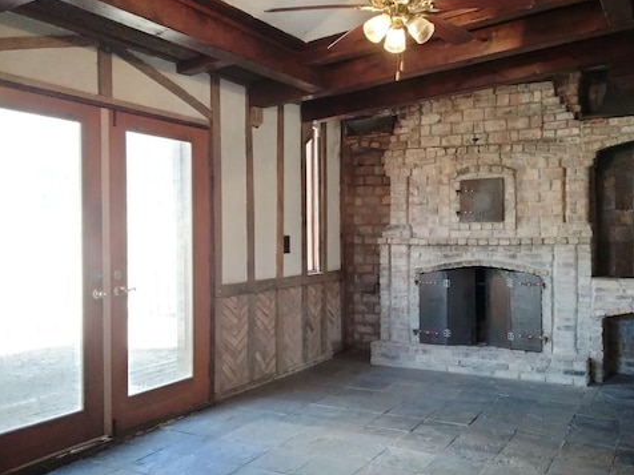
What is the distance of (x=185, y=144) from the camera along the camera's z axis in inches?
183

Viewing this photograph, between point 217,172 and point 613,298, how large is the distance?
374 centimetres

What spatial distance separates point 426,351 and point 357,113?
2.56 meters

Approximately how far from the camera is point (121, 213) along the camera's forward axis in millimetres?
4074

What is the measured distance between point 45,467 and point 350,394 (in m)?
2.43

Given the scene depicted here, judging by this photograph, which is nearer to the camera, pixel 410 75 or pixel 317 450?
pixel 317 450

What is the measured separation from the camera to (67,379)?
3784mm

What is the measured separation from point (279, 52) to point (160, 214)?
4.98ft

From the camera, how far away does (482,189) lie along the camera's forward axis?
18.9ft

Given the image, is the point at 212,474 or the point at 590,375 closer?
the point at 212,474

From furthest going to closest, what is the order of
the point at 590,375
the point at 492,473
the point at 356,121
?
the point at 356,121 > the point at 590,375 > the point at 492,473

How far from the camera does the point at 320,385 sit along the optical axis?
5385 mm

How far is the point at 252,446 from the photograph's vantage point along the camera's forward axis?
12.7ft

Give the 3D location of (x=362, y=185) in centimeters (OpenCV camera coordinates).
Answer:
(56, -62, 689)

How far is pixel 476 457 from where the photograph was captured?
3.56m

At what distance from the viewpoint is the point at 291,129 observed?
19.4 ft

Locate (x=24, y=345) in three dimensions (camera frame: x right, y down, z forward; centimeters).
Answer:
(-173, 64, 356)

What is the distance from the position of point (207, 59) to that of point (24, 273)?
77.1 inches

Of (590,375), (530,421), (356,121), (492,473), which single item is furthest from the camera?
(356,121)

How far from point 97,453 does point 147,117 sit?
91.1 inches

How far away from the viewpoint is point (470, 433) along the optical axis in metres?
4.00

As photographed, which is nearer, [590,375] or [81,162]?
[81,162]

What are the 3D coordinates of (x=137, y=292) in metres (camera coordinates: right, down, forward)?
(-1.28, 0.39, 4.24)
